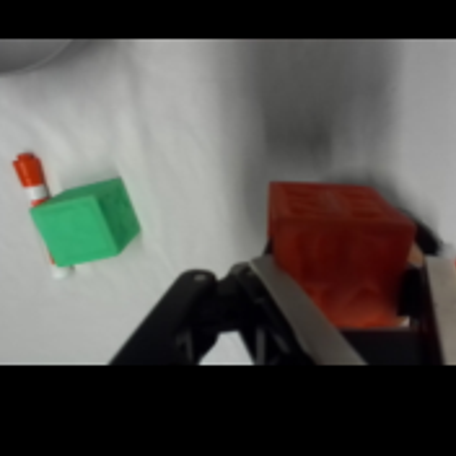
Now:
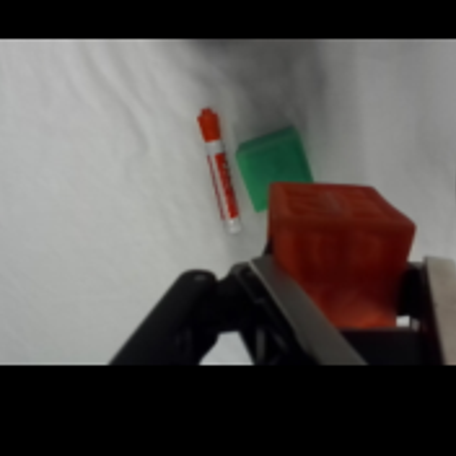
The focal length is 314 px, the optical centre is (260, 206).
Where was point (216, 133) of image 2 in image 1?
[38, 179]
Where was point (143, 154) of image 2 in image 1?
out of view
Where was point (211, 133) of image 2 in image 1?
[29, 179]
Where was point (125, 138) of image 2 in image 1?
out of view
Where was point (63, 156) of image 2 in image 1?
out of view
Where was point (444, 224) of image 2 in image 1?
hidden
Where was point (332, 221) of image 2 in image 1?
on the gripper
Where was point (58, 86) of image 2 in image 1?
out of view
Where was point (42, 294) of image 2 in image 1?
out of view
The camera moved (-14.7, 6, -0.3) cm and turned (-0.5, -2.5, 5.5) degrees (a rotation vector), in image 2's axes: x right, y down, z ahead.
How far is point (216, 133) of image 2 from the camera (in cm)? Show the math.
Same point in image 1: (38, 179)
Lens distortion: small
Without the rotation = (38, 179) rotated by (0.5, 2.5, -5.5) degrees = (56, 197)
Shift in x = 56 − 216 = -160 px
Pixels from centre = 56 − 260 = -204 px
Depth = (focal length × move right − pixels from centre × move ahead) ÷ shift = (314 × (-14.7) − (-204) × (-0.3)) ÷ (-160) = (-4615.8 − 61.2) ÷ (-160) = -4677 ÷ (-160) = 29.2 cm
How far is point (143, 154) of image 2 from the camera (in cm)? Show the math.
Same point in image 1: out of view, so can't triangulate
Depth ≈ 30.4 cm
